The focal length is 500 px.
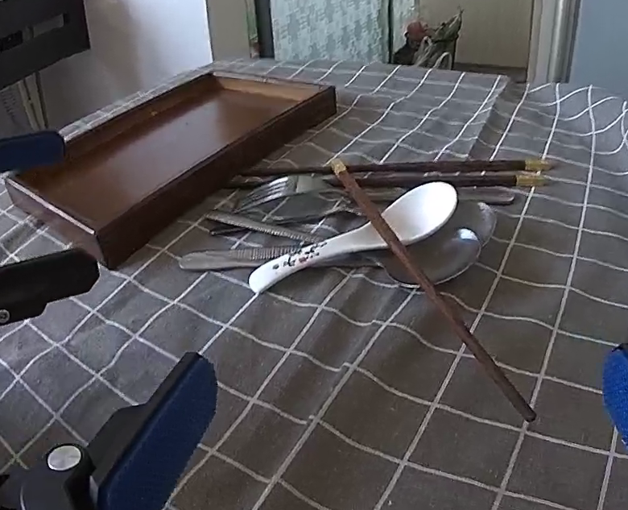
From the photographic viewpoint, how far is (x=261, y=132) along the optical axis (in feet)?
1.292

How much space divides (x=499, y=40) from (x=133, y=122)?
2011mm

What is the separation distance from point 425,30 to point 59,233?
1.891m

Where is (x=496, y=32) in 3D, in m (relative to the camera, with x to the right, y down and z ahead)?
(0.805, -1.011, 1.972)

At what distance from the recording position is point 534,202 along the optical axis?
0.318 metres

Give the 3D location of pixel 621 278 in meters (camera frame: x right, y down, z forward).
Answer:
(0.176, 0.017, 0.246)

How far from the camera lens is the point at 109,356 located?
247mm

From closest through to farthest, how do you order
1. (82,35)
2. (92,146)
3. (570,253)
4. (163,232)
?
(570,253) < (163,232) < (92,146) < (82,35)

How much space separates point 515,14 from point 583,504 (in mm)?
2225

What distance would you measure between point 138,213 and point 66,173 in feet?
0.508

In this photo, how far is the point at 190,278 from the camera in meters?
0.294

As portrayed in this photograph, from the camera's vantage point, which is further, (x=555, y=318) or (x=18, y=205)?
(x=18, y=205)

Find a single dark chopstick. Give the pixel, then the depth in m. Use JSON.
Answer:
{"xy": [433, 295], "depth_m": 0.235}

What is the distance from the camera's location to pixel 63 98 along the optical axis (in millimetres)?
1221

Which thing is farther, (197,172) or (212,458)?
(197,172)

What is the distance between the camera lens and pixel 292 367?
231mm

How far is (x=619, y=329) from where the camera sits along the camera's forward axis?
21.8cm

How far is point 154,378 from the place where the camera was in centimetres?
23.3
